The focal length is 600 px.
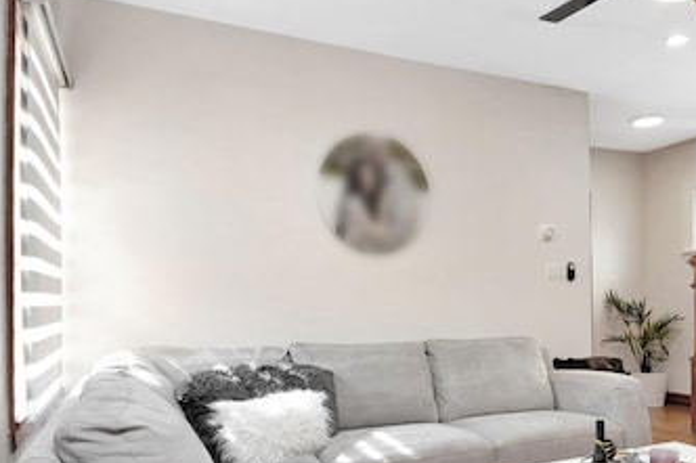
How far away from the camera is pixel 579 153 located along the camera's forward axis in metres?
4.17

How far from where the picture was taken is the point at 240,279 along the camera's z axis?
328cm

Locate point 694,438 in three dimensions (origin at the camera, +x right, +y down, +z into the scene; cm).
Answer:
(256, 153, 398)

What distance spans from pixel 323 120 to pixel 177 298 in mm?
1287

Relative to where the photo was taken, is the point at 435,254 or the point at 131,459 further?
the point at 435,254

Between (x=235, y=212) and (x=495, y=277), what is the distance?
5.55 feet

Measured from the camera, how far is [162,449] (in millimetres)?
1384

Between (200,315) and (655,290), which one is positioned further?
(655,290)

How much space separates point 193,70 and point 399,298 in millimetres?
1670

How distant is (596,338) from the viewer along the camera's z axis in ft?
18.4

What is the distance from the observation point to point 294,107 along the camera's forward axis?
11.5 ft

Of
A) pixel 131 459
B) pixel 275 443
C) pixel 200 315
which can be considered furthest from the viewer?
pixel 200 315

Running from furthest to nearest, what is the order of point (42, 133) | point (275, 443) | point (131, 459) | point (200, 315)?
point (200, 315)
point (42, 133)
point (275, 443)
point (131, 459)

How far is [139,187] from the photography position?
125 inches

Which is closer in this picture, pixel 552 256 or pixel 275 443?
pixel 275 443

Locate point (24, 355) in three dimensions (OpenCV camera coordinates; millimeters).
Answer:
(-1122, 449, 2207)

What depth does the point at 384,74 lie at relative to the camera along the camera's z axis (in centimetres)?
373

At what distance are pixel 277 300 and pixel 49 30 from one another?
158cm

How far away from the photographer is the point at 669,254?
18.3 feet

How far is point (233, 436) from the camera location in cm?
221

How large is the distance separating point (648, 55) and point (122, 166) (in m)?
3.09

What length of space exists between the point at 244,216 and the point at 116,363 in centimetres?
105

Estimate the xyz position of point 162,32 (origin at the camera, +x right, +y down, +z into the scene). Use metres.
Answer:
(-0.92, -0.99, 3.32)
